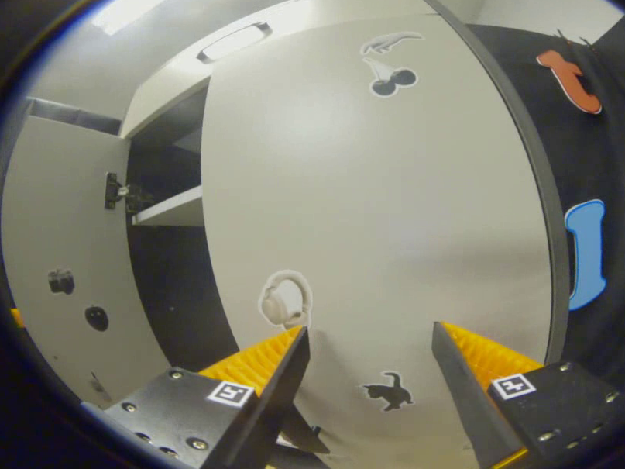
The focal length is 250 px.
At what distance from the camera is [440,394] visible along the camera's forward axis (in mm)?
127

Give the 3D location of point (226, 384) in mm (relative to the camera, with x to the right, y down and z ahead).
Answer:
(-38, 65, 78)

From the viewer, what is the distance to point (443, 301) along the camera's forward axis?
0.129 metres

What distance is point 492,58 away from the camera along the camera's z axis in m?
0.111

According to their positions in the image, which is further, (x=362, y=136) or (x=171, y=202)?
(x=171, y=202)

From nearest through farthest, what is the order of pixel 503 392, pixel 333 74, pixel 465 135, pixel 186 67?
pixel 503 392, pixel 465 135, pixel 333 74, pixel 186 67

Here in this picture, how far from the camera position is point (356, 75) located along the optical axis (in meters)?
0.146

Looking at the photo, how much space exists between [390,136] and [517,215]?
99 mm

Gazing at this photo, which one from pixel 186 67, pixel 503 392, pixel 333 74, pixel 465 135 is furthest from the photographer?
pixel 186 67

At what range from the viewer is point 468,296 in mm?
123

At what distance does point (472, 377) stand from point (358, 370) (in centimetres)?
9.2

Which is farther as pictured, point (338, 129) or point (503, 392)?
point (338, 129)

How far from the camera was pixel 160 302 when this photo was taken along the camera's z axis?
34.9cm

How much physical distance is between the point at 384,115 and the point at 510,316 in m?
0.170

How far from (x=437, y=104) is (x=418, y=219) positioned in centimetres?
9.0

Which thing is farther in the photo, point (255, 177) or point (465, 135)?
point (255, 177)

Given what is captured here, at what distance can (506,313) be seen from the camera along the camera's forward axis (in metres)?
0.114

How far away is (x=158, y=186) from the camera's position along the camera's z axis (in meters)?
0.383

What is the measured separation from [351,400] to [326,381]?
0.027 meters

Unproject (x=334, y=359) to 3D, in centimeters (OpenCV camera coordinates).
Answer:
(1.0, 9.7, 15.2)

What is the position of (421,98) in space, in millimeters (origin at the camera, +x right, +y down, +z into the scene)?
(68, -103, 131)

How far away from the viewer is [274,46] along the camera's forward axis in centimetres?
17.2

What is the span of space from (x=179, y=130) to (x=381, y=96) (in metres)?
0.358
